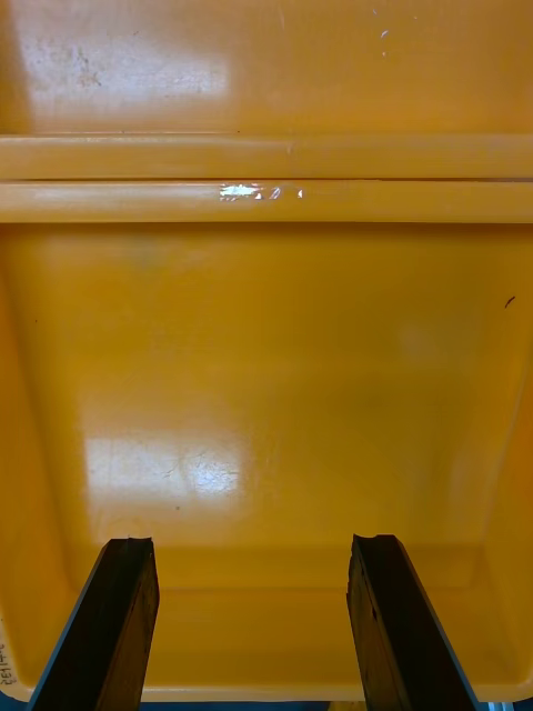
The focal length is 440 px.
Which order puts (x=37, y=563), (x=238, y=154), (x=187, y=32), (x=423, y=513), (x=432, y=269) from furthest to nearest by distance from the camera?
(x=423, y=513)
(x=37, y=563)
(x=432, y=269)
(x=187, y=32)
(x=238, y=154)

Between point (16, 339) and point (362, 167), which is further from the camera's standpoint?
point (16, 339)

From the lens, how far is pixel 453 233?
0.230 meters

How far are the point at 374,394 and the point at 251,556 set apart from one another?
0.485 ft

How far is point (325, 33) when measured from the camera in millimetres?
199

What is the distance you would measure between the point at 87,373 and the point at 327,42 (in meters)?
0.214

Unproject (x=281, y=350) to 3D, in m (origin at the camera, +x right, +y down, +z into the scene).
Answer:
(0.015, 0.003, 0.253)

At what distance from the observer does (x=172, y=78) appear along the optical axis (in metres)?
0.204

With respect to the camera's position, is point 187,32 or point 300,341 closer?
point 187,32

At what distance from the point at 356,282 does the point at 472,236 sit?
0.065 m

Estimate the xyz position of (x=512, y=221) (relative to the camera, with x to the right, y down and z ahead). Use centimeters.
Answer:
(9.9, -4.7, 16.7)

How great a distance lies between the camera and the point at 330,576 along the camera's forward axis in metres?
0.315

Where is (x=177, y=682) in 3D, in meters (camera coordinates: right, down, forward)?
(-0.050, 0.215, 0.274)

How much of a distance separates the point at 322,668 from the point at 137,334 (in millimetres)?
244

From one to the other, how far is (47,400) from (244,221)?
6.90 inches

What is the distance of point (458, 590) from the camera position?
1.037 ft

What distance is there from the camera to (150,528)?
0.299 metres

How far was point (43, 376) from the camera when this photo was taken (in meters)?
0.258

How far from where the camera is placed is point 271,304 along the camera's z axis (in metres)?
0.244

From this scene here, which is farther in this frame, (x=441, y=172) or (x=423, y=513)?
(x=423, y=513)

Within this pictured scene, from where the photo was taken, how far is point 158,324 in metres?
0.247

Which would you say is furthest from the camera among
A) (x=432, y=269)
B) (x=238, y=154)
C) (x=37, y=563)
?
(x=37, y=563)

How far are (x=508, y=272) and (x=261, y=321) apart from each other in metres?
0.138
